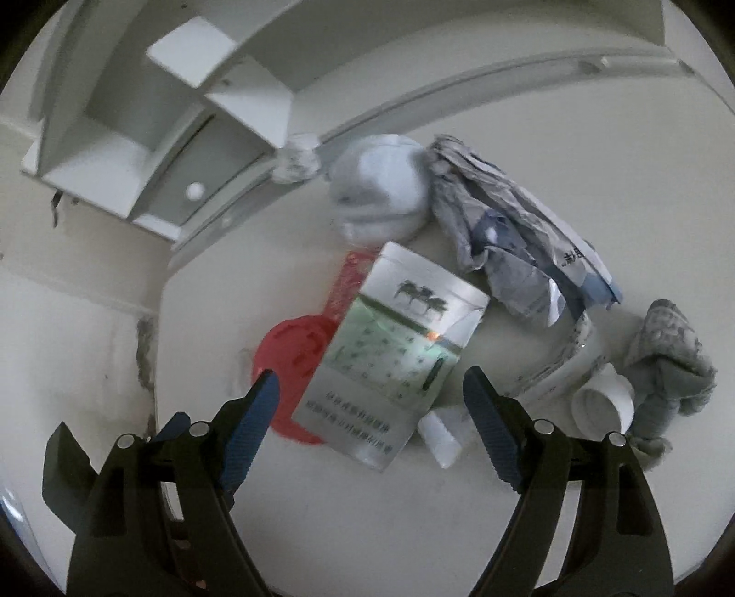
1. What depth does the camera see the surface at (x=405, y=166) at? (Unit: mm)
130 mm
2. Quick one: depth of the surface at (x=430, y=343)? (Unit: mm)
116 mm
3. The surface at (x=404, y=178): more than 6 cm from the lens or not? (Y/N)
Y
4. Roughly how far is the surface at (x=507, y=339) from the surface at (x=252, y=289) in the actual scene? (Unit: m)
0.198 m
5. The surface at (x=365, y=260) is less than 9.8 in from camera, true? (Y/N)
Y
